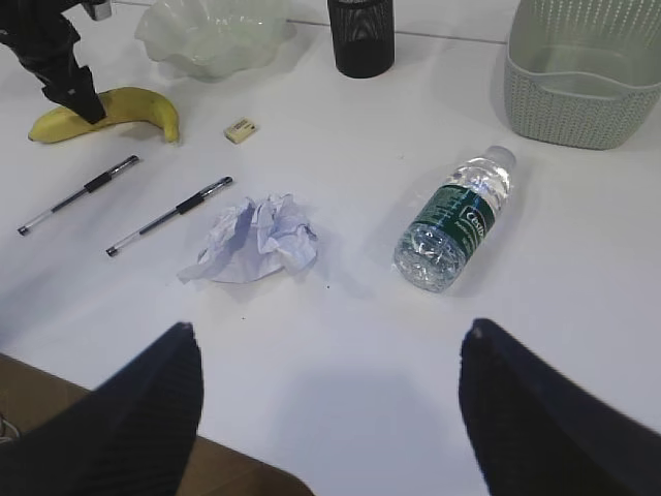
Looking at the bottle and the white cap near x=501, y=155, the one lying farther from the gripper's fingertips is the white cap.
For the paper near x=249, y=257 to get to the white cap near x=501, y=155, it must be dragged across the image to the right.
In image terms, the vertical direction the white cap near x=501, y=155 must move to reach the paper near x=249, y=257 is down.
